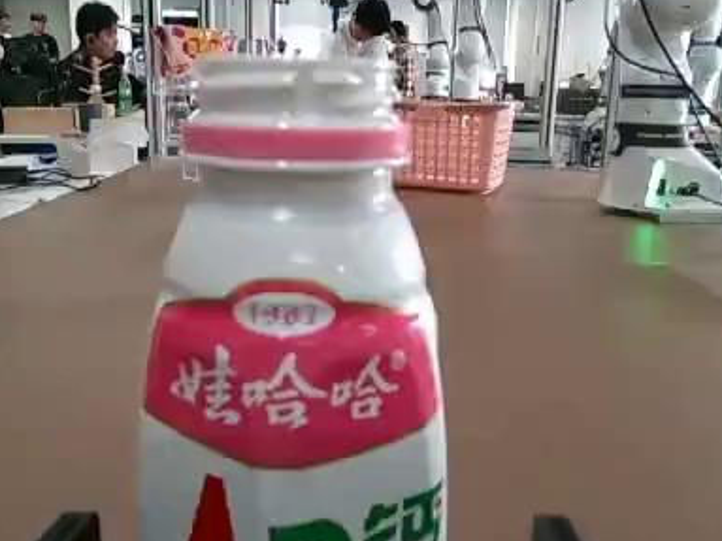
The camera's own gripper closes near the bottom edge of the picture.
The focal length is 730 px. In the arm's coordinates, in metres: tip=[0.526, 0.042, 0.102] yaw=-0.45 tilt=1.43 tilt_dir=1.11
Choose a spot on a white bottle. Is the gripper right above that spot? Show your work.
White bottle: pixel (293, 436)
Going straight down, the gripper lands: below the picture
Gap right in the picture ≈ -0.002 m
Gap up in the picture ≈ -0.032 m, after correcting for the viewing angle (in raw pixels, the point is above the landing spot)
Picture right, in the arm's axes = (cos(yaw), sin(yaw)) = (cos(-0.45), sin(-0.45)) = (0.900, -0.435)
Picture up, in the arm's axes = (-sin(yaw), cos(yaw)) = (0.435, 0.900)
Move = gap right * picture right + gap up * picture up = -0.002 * (0.900, -0.435) + (-0.032) * (0.435, 0.900) = (-0.016, -0.028) m
Goal = tip + move = (0.526, 0.042) + (-0.016, -0.028) = (0.510, 0.014) m
Length of the move = sqrt((-0.016)^2 + (-0.028)^2) = 0.032 m
Lined up (within 0.02 m)? 0.032 >= 0.02, so no
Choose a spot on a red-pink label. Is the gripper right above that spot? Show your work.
Red-pink label: pixel (285, 376)
Going straight down, the gripper lands: below the picture
Gap right in the picture ≈ -0.003 m
Gap up in the picture ≈ -0.030 m, after correcting for the viewing angle (in raw pixels, the point is above the landing spot)
Picture right, in the arm's axes = (cos(yaw), sin(yaw)) = (cos(-0.45), sin(-0.45)) = (0.900, -0.435)
Picture up, in the arm's axes = (-sin(yaw), cos(yaw)) = (0.435, 0.900)
Move = gap right * picture right + gap up * picture up = -0.003 * (0.900, -0.435) + (-0.030) * (0.435, 0.900) = (-0.016, -0.026) m
Goal = tip + move = (0.526, 0.042) + (-0.016, -0.026) = (0.510, 0.016) m
Length of the move = sqrt((-0.016)^2 + (-0.026)^2) = 0.031 m
Lined up (within 0.02 m)? 0.031 >= 0.02, so no
